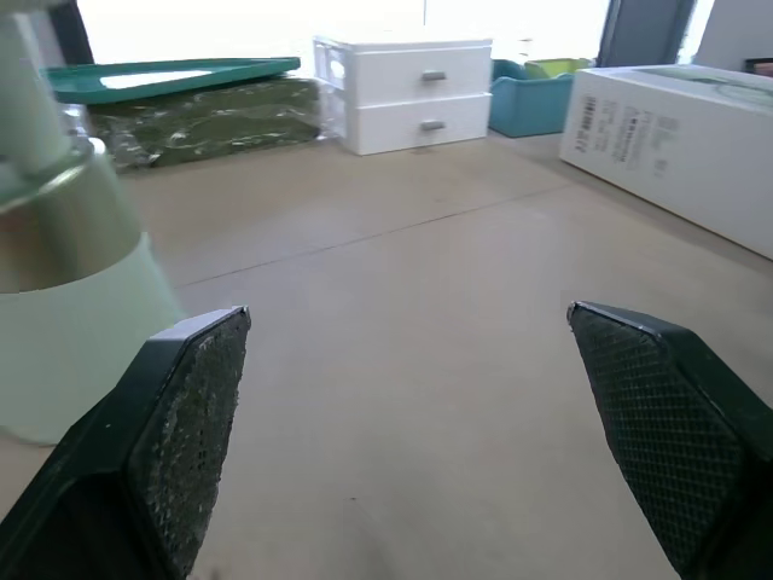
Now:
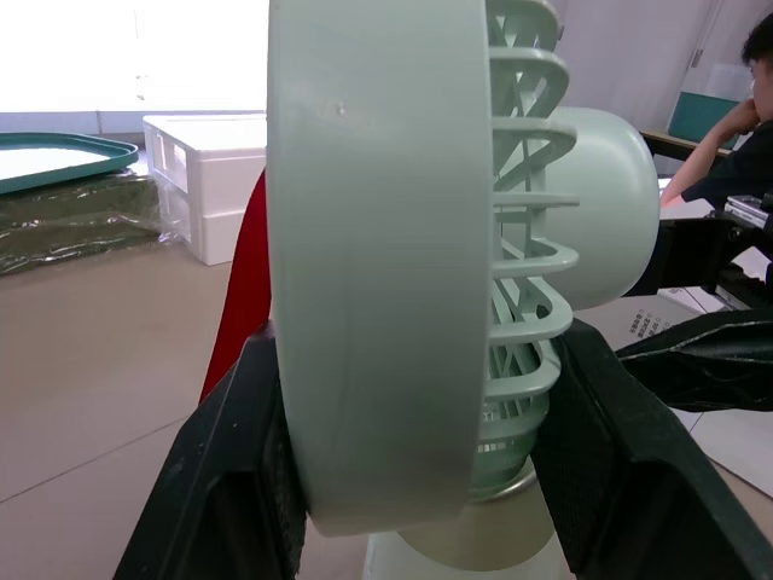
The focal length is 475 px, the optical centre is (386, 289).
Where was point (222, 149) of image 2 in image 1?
[376, 43]
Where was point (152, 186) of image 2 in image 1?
[315, 87]
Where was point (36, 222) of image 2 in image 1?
[228, 111]
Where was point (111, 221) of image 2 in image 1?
[282, 115]
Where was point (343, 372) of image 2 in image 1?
out of view
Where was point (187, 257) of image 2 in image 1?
[342, 150]
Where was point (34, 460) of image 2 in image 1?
[230, 263]
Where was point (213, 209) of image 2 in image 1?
[366, 101]
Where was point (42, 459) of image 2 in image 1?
[236, 263]
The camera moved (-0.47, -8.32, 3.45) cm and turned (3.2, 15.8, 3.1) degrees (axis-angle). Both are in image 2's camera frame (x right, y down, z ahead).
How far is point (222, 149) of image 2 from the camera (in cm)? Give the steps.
Same point in image 1: (376, 43)
Lens distortion: small
Corrected for the turn = (376, 43) rotated by (-3.2, -15.8, -3.1) degrees = (230, 69)
Parallax in y = 69 - 149 = -80 px
Pixels from centre = 69 - 289 = -220 px
Depth = (focal length · move down - pixels from centre · move ahead) / parallax = (475 · (-8.32) - (-220) · 3.45) / (-80) = (-3952 - (-759)) / (-80) = -3193 / (-80) = 39.9 cm
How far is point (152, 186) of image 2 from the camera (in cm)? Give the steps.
Same point in image 1: (315, 87)
Lens distortion: small
Corrected for the turn = (315, 87) rotated by (-3.2, -15.8, -3.1) degrees = (164, 110)
Parallax in y = 110 - 186 = -76 px
Pixels from centre = 110 - 289 = -179 px
Depth = (focal length · move down - pixels from centre · move ahead) / parallax = (475 · (-8.32) - (-179) · 3.45) / (-76) = (-3952 - (-617.55)) / (-76) = -3334.45 / (-76) = 43.9 cm
